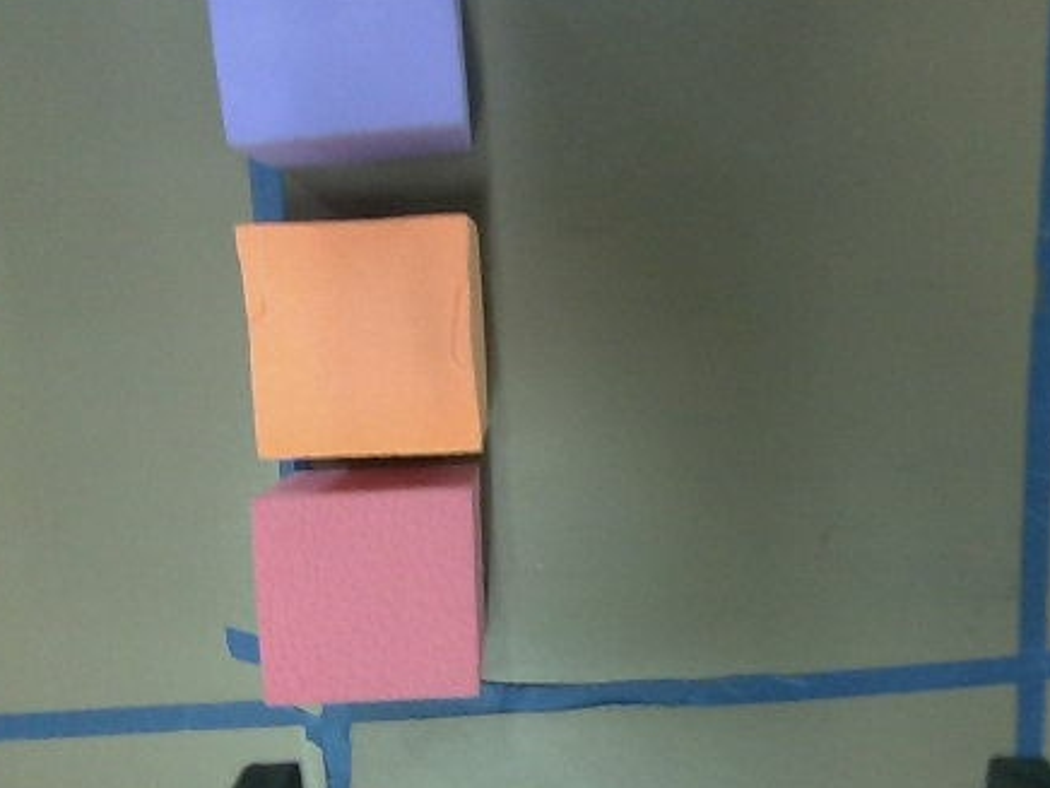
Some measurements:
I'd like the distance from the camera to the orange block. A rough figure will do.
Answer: 0.30 metres
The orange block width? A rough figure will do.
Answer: 0.06 metres
